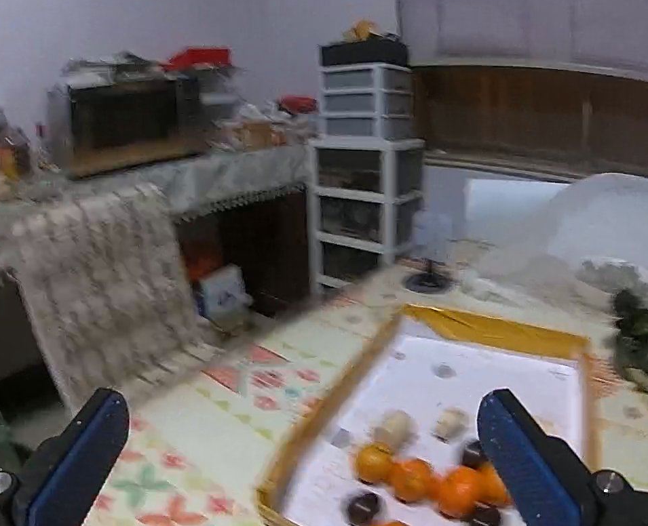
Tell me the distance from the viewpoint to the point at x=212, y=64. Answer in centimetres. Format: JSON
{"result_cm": 158.0}
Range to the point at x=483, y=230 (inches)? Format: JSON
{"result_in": 41.6}
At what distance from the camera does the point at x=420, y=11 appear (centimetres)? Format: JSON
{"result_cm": 146.2}
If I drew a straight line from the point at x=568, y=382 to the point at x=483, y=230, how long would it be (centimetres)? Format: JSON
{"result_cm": 73.0}
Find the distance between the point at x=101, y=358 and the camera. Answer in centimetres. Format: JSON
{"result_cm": 82.1}
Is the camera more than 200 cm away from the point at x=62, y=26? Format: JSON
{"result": false}
